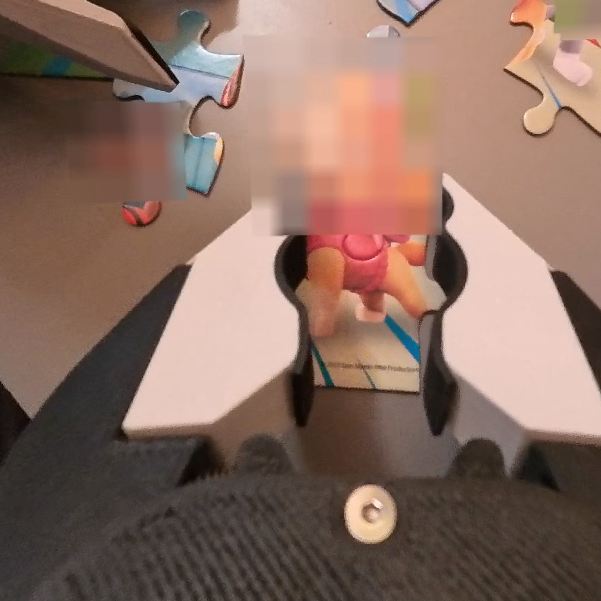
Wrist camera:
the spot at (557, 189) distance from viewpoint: 13.7 centimeters
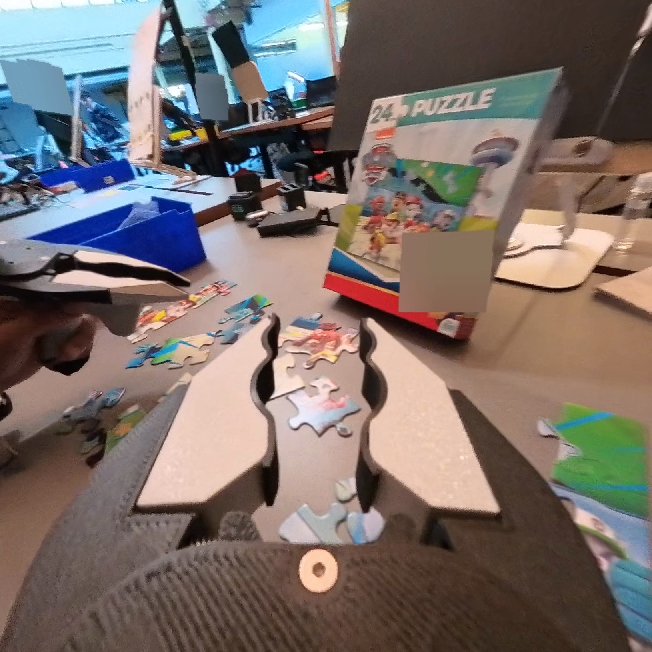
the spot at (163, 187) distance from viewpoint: 131.0 centimeters
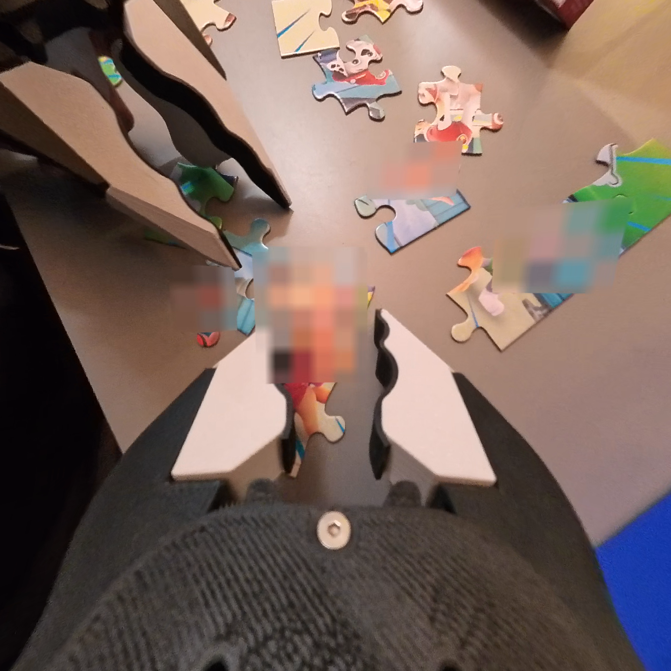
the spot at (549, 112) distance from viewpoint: 19.1 centimeters
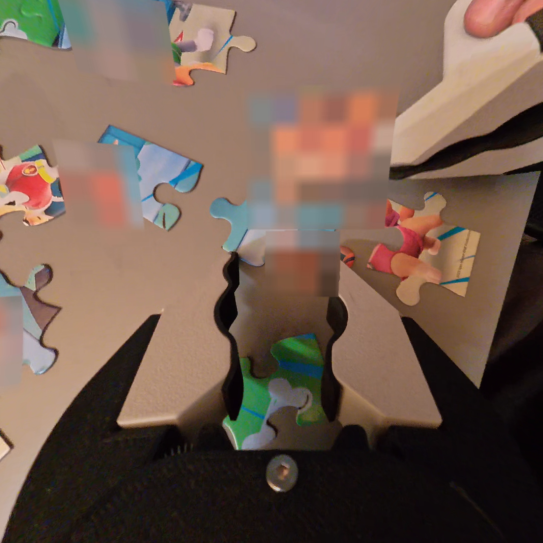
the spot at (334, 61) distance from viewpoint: 17.7 centimeters
